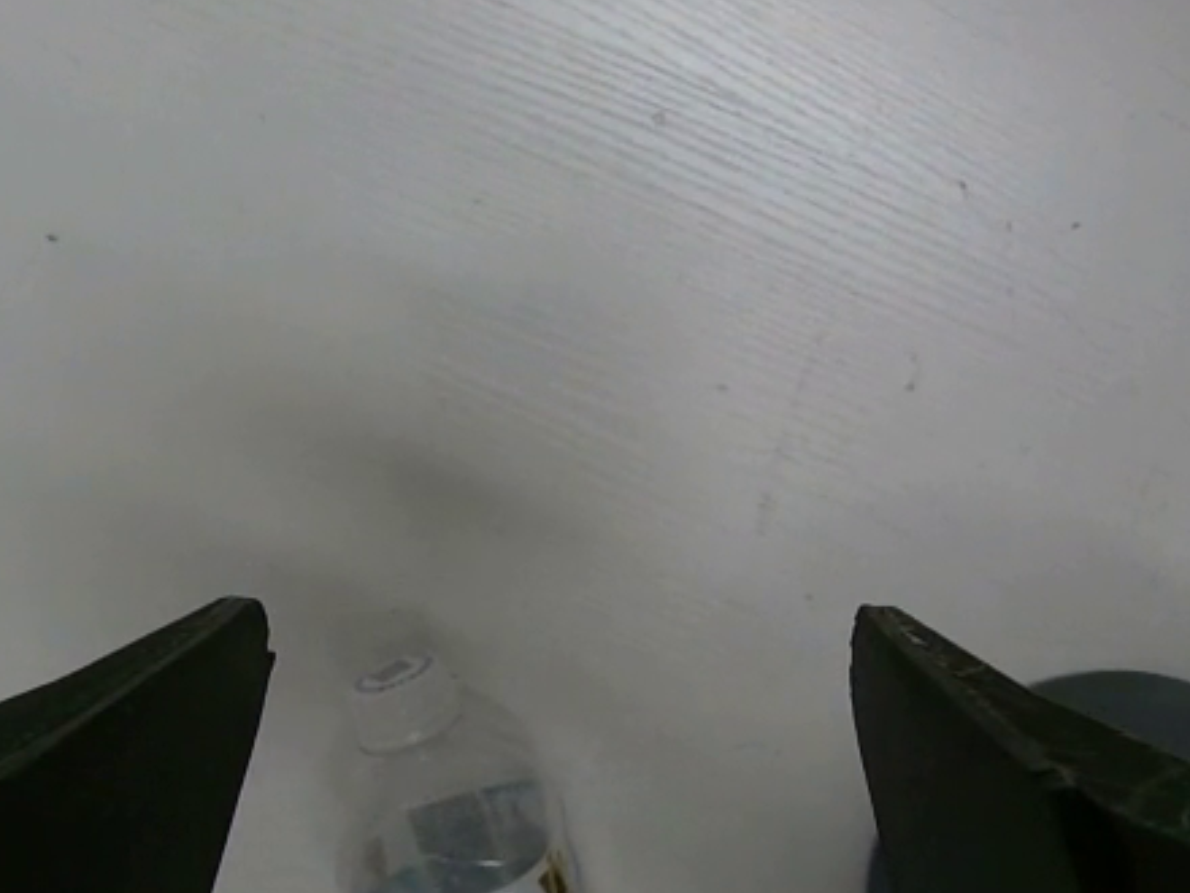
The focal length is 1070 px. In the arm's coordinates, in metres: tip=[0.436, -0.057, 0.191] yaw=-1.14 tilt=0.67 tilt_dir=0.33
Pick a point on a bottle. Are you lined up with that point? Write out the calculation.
Bottle: at (458, 869)
Where the gripper would land if it went straight down: (533, 437)
Gap right in the image ≈ -0.023 m
Gap up in the image ≈ -0.112 m
Image right, in the arm's axes = (cos(yaw), sin(yaw)) = (cos(-1.14), sin(-1.14)) = (0.418, -0.909)
Image up, in the arm's axes = (-sin(yaw), cos(yaw)) = (0.909, 0.418)
Move = gap right × image right + gap up × image up = -0.023 × (0.418, -0.909) + (-0.112) × (0.909, 0.418) = (-0.111, -0.026) m
Goal = tip + move = (0.436, -0.057) + (-0.111, -0.026) = (0.325, -0.083) m
Length of the move = √((-0.111)² + (-0.026)²) = 0.114 m
Lined up (within 0.02 m)? 0.114 ≥ 0.02, so no
